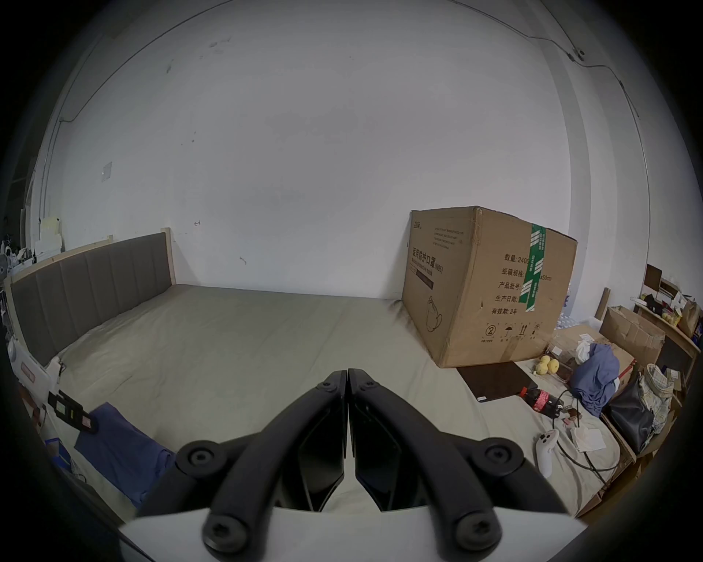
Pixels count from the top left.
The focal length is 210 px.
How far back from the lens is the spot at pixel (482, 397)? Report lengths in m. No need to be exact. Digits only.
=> 0.46
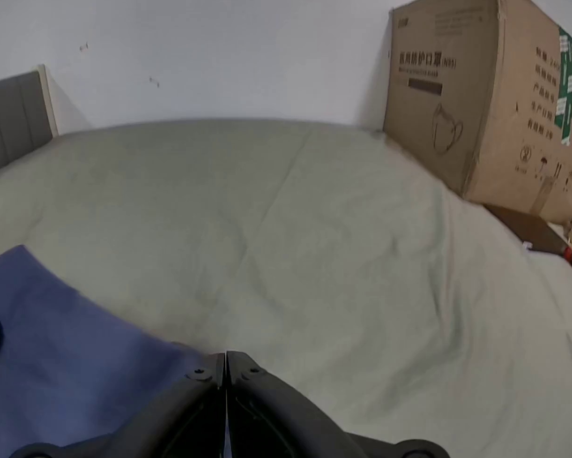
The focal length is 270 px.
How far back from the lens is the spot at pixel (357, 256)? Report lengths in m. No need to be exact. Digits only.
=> 0.32
